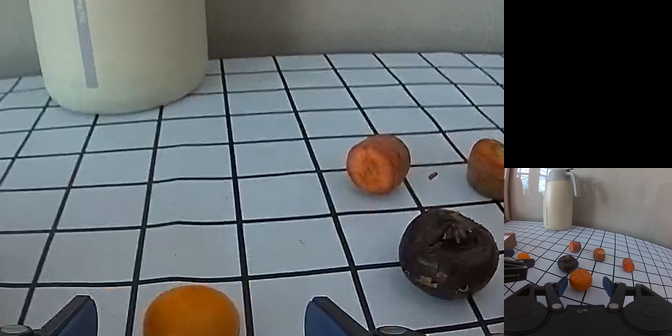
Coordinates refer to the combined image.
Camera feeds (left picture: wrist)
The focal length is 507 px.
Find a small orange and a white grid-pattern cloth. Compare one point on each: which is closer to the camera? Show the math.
Small orange: pixel (192, 330), depth ≈ 16.1 cm
White grid-pattern cloth: pixel (202, 157), depth ≈ 30.2 cm
Comparison: 16.1 < 30.2
Closer: small orange
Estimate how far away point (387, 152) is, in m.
0.242
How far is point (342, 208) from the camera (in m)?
0.249
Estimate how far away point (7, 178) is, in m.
0.299
